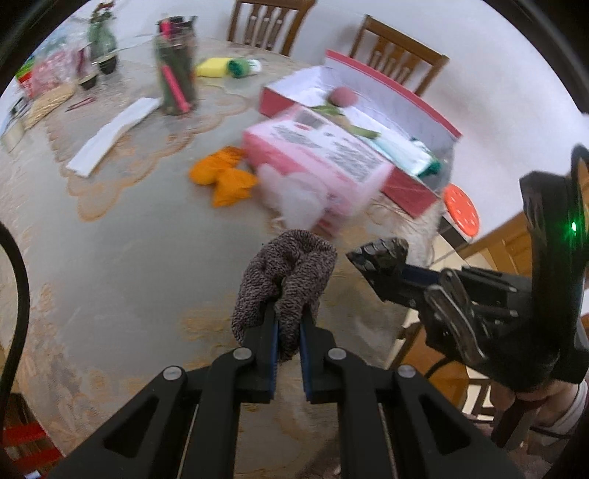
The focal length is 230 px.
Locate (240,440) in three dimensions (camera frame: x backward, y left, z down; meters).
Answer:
(-0.142, 0.038, 0.163)

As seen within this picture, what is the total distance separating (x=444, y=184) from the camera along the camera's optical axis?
0.237 meters

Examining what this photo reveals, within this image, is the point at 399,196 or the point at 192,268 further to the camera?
the point at 399,196

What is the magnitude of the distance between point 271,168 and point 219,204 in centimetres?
6.2

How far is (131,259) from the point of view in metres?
0.184

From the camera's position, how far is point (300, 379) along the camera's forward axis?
17.3 centimetres

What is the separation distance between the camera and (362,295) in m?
0.212

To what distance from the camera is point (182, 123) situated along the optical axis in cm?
26.3

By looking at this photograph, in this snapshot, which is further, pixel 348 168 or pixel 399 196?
pixel 399 196

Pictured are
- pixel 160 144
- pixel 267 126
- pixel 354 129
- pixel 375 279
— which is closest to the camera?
pixel 375 279

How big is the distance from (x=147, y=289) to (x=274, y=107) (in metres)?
0.278

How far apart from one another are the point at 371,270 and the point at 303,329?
0.096 metres

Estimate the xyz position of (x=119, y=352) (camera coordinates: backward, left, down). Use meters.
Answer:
(-0.149, 0.151, 0.092)

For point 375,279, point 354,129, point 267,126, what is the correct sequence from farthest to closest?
1. point 354,129
2. point 267,126
3. point 375,279

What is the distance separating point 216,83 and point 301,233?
38.2 cm

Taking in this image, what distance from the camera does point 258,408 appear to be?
15.7 cm

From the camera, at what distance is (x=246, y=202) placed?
0.750ft

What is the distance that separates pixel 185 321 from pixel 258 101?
0.335m

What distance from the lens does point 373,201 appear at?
261 millimetres

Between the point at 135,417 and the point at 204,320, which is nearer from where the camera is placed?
the point at 135,417

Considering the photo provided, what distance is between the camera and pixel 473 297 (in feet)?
0.439

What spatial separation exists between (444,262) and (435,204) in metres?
1.205

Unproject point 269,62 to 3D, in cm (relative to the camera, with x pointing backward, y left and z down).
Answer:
(-39.1, 3.6, -44.3)
